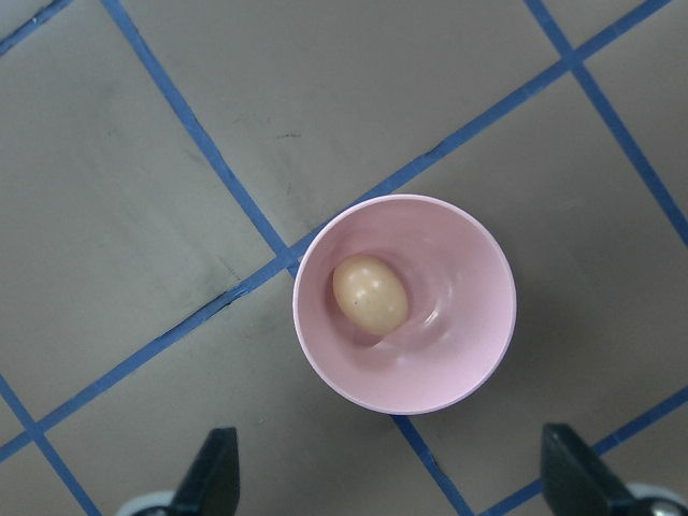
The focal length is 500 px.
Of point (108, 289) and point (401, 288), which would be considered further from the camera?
point (108, 289)

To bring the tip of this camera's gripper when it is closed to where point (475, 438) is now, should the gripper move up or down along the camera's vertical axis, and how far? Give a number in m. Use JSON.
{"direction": "down", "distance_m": 0.073}

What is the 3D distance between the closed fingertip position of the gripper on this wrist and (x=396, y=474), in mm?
232

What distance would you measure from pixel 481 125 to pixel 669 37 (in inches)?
5.43

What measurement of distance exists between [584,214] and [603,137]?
5.4 centimetres

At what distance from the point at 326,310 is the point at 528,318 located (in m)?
0.144

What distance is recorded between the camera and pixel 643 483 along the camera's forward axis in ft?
1.173

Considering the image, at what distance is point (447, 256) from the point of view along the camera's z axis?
13.27 inches

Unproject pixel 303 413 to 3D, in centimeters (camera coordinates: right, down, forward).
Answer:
(-3.3, 11.5, 36.8)

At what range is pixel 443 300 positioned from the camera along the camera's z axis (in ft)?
1.143

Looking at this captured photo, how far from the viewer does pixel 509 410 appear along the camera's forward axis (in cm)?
35.9

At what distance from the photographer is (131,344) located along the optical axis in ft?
1.213

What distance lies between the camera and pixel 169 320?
1.205 feet

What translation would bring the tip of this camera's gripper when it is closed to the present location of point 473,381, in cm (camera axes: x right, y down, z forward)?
(6.5, 1.8, 14.7)

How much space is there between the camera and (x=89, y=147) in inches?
14.18

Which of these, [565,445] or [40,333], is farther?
[40,333]

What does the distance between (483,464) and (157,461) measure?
0.798ft

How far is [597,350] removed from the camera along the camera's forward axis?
1.156 ft

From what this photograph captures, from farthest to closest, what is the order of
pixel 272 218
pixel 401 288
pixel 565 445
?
pixel 272 218 → pixel 401 288 → pixel 565 445

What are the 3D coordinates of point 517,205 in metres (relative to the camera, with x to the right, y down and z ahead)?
(0.118, -0.036, 0.348)

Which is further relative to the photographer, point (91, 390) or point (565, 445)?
point (91, 390)

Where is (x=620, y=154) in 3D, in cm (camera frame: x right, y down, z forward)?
(18.7, -7.1, 34.1)

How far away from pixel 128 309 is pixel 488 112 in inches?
11.63

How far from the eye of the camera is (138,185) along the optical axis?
1.183ft

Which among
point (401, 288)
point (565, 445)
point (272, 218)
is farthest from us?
point (272, 218)

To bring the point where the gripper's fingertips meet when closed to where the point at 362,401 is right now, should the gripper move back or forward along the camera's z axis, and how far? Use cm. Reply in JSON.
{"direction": "forward", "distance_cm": 14.8}

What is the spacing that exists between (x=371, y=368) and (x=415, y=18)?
0.241 m
